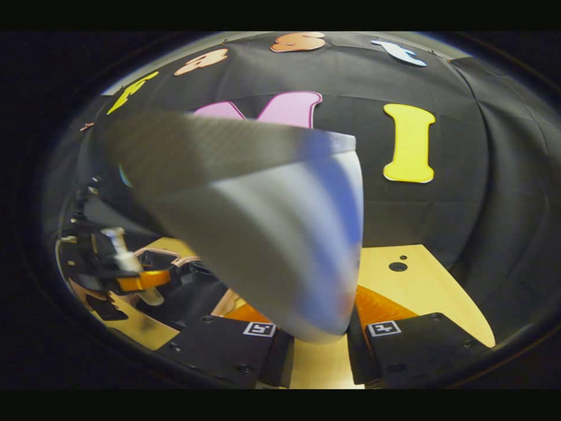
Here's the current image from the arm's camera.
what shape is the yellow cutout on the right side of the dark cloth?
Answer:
Like a capital letter I
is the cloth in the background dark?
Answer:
Yes, the background cloth is black or dark grey.
Please tell me the depth of the spot at (186,286) as seen from the camera. (in millimeters) No need to be exact.
Answer:
364mm
Estimate how far the spot at pixel (437,293) lies from the spot at (186,286) in the physical scene. (in millimeters) No need to be exact.
Answer:
634mm
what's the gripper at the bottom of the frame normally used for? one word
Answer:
Grasping
Given the spot at pixel (437,293) and the spot at pixel (418,317), return the one closer to the camera.
Answer:
the spot at pixel (418,317)
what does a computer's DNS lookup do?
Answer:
It translates a domain name into an IP address.
